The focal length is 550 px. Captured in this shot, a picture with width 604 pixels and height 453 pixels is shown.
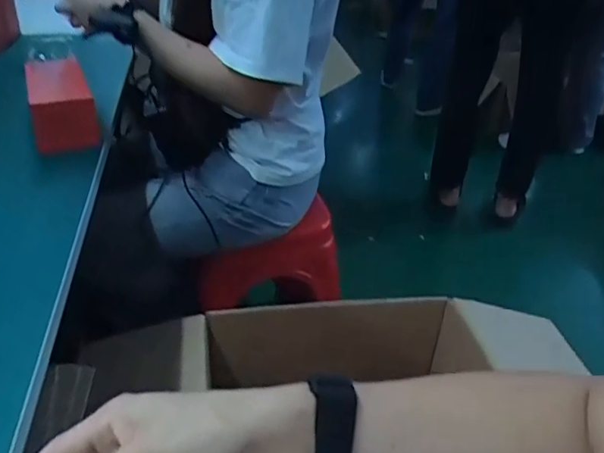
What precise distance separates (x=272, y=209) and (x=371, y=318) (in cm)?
27.4

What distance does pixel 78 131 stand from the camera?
66.0 cm

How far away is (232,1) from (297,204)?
39.9 cm

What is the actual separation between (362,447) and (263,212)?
0.654 meters

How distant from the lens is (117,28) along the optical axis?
0.754 meters

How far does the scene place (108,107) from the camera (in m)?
0.921

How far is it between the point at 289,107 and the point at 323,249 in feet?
1.199

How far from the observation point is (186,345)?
93.8cm

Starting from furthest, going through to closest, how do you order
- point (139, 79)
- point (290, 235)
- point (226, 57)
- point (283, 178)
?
point (290, 235) > point (283, 178) > point (139, 79) > point (226, 57)

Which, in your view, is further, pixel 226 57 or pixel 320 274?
pixel 320 274

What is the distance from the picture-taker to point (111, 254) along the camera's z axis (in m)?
0.879

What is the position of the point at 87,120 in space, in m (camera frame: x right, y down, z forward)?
(-0.267, -0.131, 0.665)

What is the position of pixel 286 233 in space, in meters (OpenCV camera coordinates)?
(-0.029, 0.014, 1.037)

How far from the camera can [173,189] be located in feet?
2.930

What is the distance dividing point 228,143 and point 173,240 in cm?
19.1

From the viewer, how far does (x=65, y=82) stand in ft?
2.364

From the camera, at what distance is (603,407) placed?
0.350 metres

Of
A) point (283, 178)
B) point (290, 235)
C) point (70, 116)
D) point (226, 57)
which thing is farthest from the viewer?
point (290, 235)

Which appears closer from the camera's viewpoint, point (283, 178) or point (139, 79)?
point (139, 79)

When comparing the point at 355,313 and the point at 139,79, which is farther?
the point at 355,313

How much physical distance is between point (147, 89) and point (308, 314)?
1.544ft

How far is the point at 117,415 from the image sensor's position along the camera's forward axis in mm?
299

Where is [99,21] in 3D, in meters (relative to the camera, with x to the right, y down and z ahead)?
(-0.286, -0.289, 0.756)
